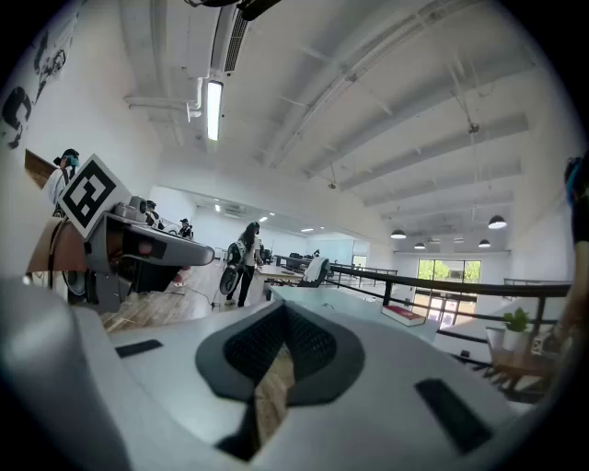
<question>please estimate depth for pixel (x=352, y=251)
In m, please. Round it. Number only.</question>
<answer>5.7</answer>
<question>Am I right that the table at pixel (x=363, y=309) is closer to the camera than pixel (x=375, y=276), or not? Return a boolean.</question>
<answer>True</answer>
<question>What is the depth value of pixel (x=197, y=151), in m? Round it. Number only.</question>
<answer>3.1</answer>
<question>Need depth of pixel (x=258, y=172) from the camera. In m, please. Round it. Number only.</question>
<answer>3.7</answer>
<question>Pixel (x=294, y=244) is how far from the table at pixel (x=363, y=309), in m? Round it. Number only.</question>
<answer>5.2</answer>
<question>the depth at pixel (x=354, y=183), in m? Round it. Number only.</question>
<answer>4.3</answer>
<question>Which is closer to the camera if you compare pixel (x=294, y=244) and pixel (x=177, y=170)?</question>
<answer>pixel (x=177, y=170)</answer>
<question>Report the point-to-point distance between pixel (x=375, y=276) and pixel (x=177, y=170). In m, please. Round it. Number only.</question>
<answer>4.6</answer>
